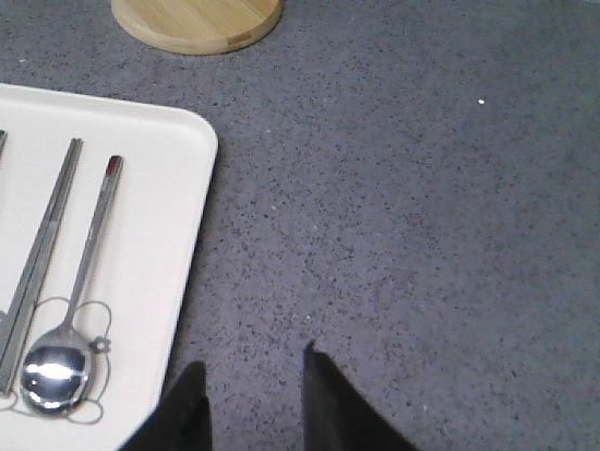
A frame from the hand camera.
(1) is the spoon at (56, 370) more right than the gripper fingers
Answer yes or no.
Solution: No.
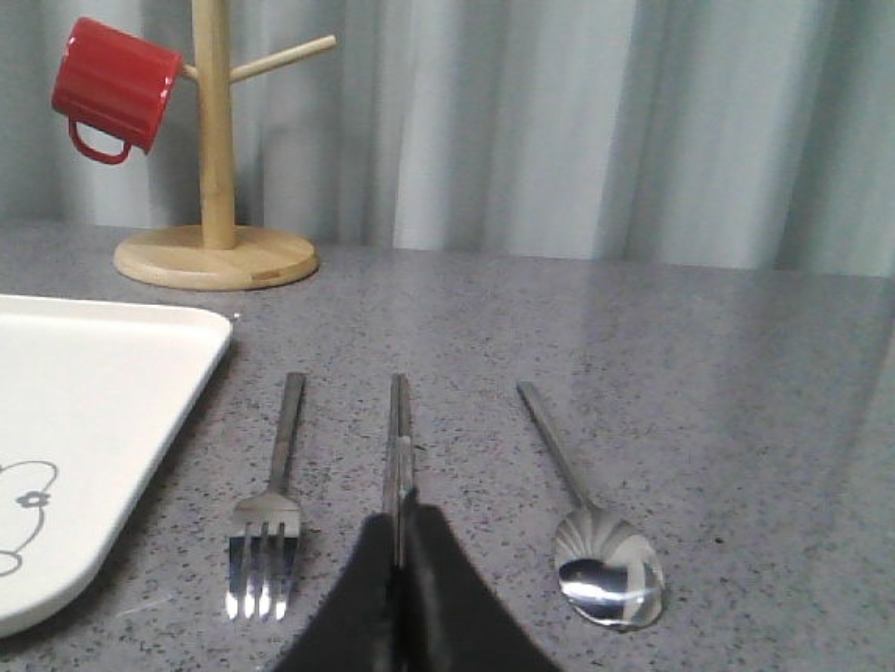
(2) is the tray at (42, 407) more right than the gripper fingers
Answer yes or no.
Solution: No.
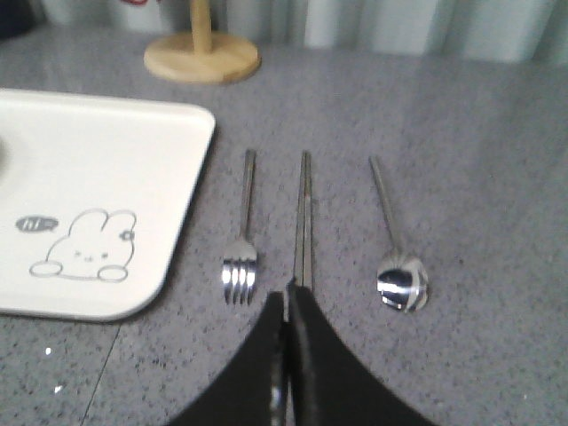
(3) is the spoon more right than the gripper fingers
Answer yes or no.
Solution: Yes.
